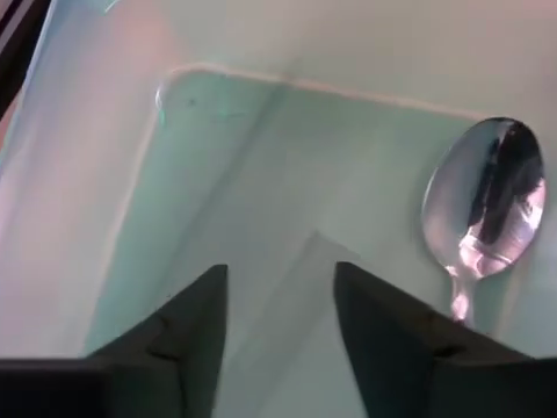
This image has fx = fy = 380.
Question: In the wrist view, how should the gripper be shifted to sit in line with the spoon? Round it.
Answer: 8 centimeters to the right, then 1 centimeter up

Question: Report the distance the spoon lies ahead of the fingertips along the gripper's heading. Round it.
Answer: approximately 3 centimeters

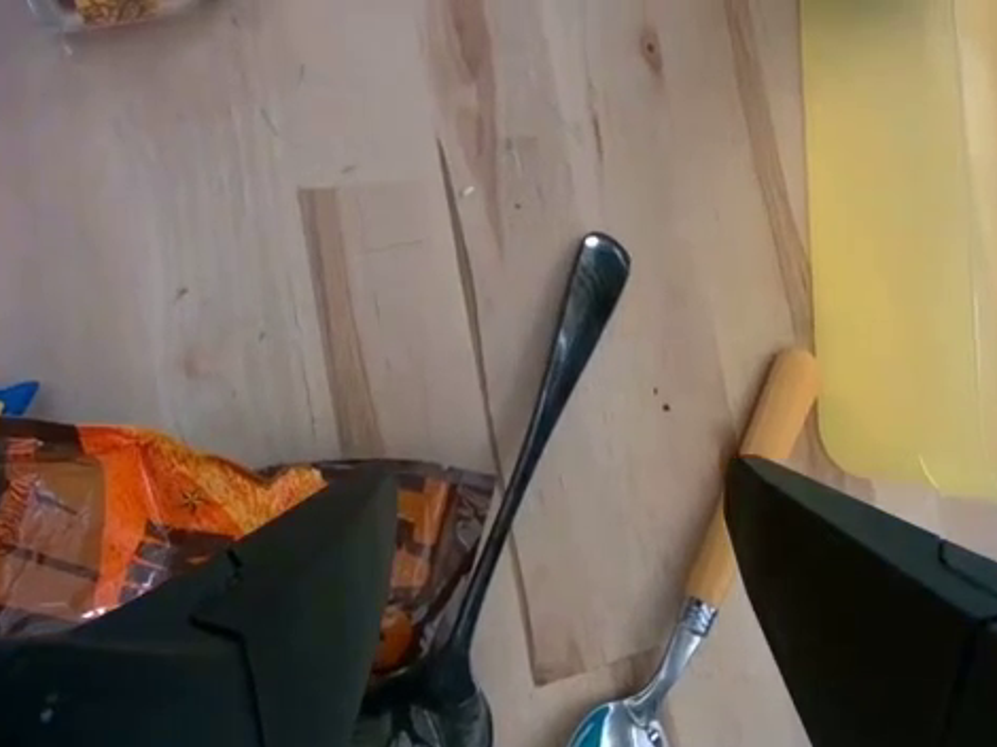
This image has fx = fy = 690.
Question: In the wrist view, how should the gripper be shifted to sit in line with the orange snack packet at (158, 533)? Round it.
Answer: 9 centimeters to the left, then 3 centimeters down

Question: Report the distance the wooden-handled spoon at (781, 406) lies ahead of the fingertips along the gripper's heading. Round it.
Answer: approximately 12 centimeters

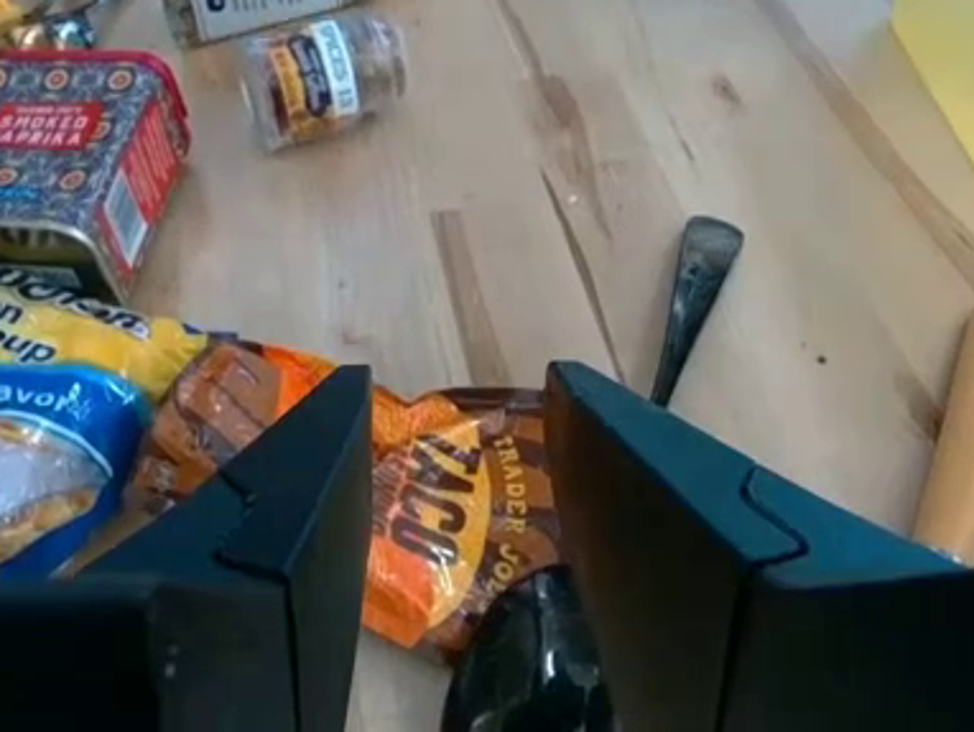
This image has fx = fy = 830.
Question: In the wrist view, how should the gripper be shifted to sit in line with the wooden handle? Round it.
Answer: 15 centimeters to the right, then 6 centimeters down

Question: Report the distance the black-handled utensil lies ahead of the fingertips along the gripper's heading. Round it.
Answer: approximately 15 centimeters

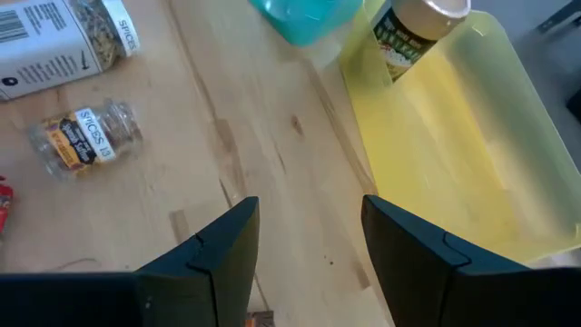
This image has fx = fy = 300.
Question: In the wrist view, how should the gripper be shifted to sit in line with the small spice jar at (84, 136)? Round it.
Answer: 14 centimeters to the left, then 1 centimeter up

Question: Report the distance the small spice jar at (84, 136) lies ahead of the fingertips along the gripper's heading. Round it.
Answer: approximately 8 centimeters

